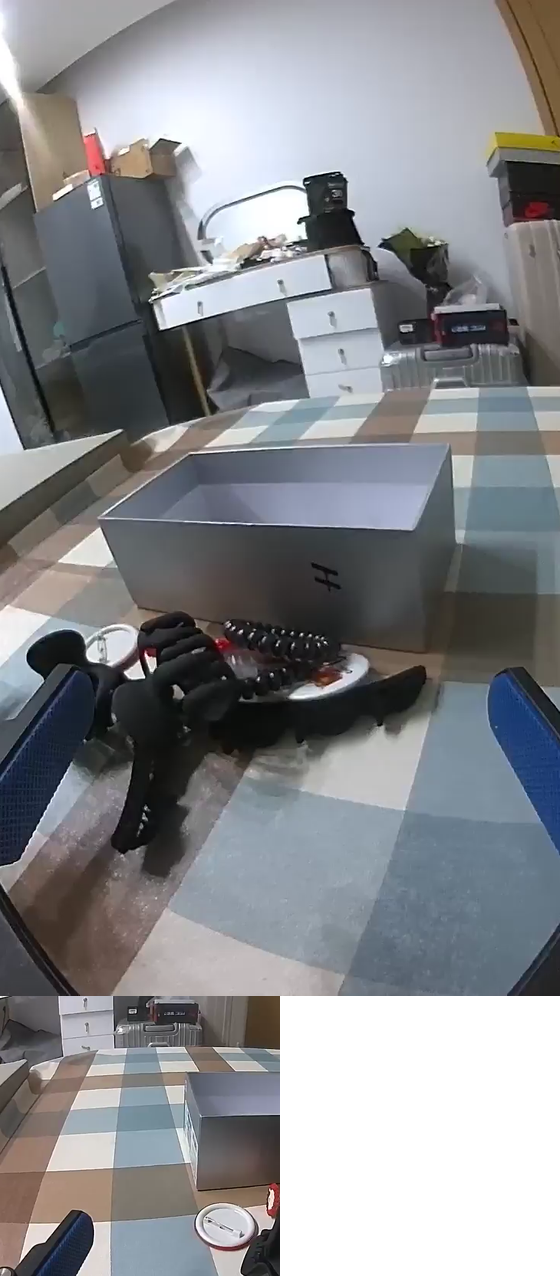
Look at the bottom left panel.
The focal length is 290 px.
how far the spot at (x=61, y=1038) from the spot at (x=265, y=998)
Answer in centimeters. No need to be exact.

160 centimeters

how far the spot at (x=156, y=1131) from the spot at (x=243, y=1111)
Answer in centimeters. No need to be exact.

9 centimeters

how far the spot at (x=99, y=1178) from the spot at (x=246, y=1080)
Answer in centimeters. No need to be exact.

17 centimeters

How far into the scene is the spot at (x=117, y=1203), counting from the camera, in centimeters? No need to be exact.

21 centimeters

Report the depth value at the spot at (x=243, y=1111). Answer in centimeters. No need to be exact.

28 centimeters

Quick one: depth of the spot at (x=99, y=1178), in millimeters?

239 millimeters

